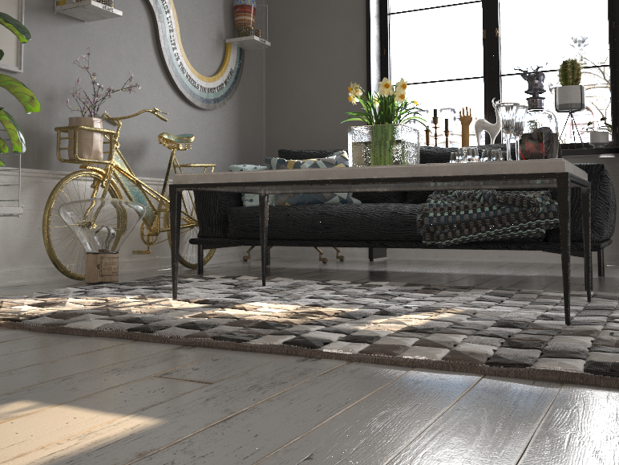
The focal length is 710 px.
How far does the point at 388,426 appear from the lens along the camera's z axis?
3.87ft

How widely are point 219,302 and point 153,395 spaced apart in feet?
4.28

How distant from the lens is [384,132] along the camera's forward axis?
2637mm

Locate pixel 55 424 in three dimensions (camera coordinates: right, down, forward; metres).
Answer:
(-0.42, 0.31, 1.18)

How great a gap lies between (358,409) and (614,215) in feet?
9.32

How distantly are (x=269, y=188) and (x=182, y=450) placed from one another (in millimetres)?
1933

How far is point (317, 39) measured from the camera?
5.70 meters

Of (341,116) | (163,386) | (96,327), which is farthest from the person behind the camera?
(341,116)

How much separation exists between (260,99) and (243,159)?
1.94ft

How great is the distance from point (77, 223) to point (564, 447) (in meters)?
2.85

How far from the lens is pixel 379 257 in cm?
563

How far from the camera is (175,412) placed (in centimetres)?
125

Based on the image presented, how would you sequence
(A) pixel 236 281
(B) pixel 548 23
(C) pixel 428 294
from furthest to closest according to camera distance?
(B) pixel 548 23 > (A) pixel 236 281 > (C) pixel 428 294

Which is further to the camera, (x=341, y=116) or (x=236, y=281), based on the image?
(x=341, y=116)

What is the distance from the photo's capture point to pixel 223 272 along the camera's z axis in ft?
14.3

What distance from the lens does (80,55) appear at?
4.00 m

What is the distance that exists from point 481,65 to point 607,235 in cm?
3415

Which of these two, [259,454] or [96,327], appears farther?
[96,327]

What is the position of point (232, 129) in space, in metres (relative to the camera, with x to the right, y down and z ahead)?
(-0.60, -0.80, 5.50)

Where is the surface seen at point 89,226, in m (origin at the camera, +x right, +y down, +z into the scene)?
(-1.08, -0.03, 3.45)

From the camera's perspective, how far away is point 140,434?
1128 millimetres

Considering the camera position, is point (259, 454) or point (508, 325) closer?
point (259, 454)

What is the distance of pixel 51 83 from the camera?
12.5ft
